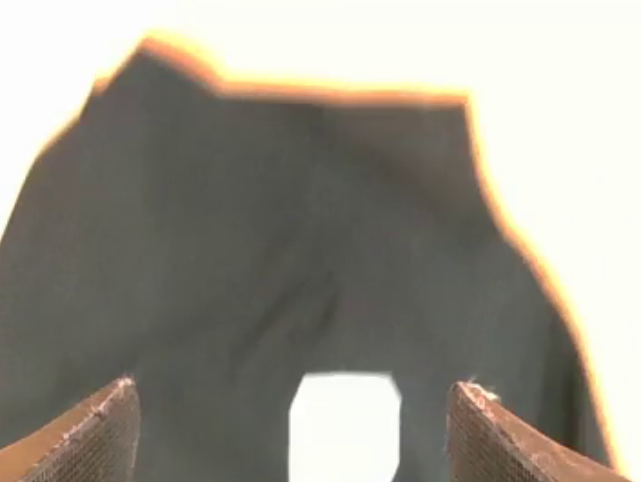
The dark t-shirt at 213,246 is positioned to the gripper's left.
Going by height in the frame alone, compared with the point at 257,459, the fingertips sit higher.
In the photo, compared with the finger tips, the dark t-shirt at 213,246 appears higher.
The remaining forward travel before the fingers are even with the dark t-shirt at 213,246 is 6 inches.
